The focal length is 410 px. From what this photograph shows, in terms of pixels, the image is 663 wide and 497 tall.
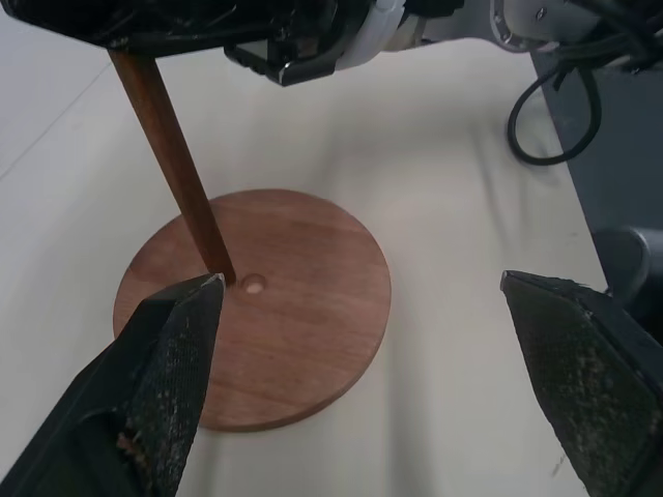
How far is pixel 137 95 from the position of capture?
115 mm

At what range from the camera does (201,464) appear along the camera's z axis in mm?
171

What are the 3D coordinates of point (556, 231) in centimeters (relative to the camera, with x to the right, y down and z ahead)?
(13.7, -1.1, 24.8)

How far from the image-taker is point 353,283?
0.214 metres

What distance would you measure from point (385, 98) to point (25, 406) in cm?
31.0

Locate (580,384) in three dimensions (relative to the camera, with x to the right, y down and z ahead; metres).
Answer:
(0.044, 0.024, 0.071)

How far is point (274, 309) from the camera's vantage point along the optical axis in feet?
0.672

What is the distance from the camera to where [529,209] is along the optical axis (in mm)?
259

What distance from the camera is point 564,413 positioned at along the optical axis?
0.076 meters

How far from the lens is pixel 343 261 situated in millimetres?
222

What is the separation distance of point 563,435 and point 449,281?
0.502ft

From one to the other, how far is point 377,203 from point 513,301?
0.172 metres

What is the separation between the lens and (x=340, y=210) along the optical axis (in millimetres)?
246

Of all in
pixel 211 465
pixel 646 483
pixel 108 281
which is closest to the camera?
pixel 646 483

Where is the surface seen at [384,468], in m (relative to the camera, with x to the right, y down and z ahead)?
(0.022, 0.092, 0.170)

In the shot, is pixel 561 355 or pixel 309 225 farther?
pixel 309 225

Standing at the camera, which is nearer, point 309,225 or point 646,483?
point 646,483

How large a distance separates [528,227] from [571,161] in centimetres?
9.3

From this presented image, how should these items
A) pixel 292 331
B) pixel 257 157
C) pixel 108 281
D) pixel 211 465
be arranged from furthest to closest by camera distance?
1. pixel 257 157
2. pixel 108 281
3. pixel 292 331
4. pixel 211 465

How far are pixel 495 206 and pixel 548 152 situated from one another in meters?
0.073

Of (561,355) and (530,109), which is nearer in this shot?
(561,355)

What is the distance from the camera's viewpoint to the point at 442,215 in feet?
0.842

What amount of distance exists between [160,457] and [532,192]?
0.884ft
